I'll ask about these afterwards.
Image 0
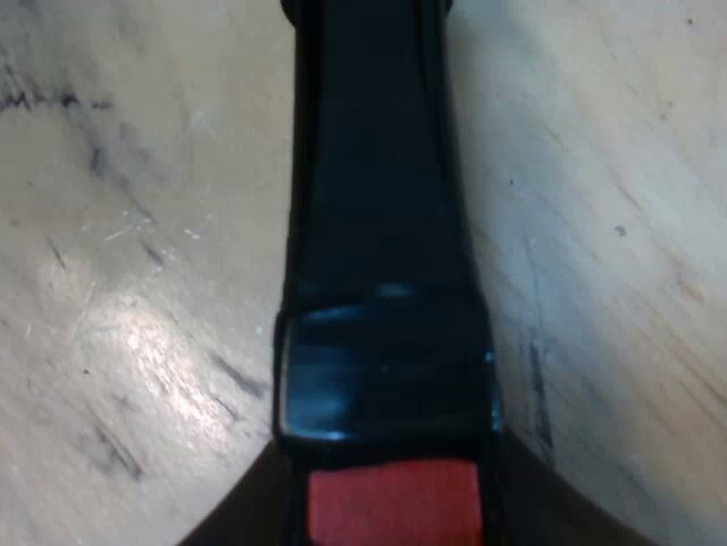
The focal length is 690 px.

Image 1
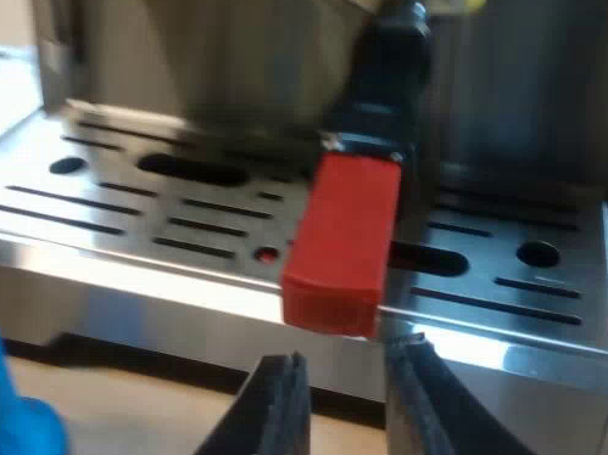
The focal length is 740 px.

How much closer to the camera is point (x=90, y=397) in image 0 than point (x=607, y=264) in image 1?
0.171 m

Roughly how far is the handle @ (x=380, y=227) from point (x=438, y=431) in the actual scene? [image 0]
Roughly 0.026 m

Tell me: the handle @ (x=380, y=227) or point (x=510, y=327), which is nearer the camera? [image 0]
The handle @ (x=380, y=227)

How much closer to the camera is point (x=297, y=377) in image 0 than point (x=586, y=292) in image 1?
0.214 m

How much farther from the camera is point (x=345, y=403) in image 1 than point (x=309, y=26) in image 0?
0.221 m

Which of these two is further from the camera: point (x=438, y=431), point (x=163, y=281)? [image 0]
Point (x=163, y=281)

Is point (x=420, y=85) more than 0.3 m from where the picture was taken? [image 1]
No

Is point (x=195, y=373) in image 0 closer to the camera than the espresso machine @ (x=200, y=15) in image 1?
Yes

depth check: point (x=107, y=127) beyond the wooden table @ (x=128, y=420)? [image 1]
Yes

